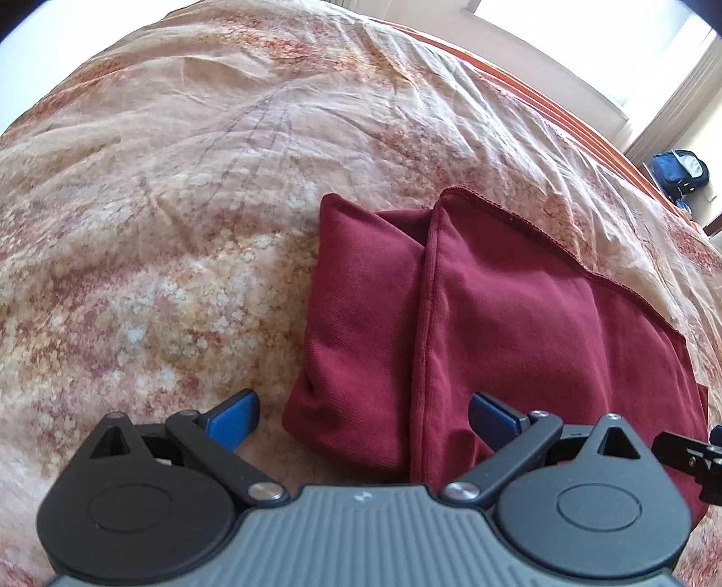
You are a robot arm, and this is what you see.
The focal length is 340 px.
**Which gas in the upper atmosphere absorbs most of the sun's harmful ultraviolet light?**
Ozone

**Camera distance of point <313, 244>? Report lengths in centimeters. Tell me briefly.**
The camera sees point <313, 244> at a depth of 18.8 centimeters.

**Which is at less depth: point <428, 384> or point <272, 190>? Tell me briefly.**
The nearer to the camera, of point <428, 384> and point <272, 190>, is point <428, 384>.

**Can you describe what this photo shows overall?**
A dark red piece of fabric, seemingly a folded garment, lies on a wrinkled, patterned cloth that looks like a bed cover. Black and grey gripper parts with blue pads fill the bottom of the view, and part of another black device shows at the right edge. A bright window and a blue item are in the background.

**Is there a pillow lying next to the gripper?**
No, there isn't one.

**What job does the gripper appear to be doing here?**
Probably folding or handling a garment

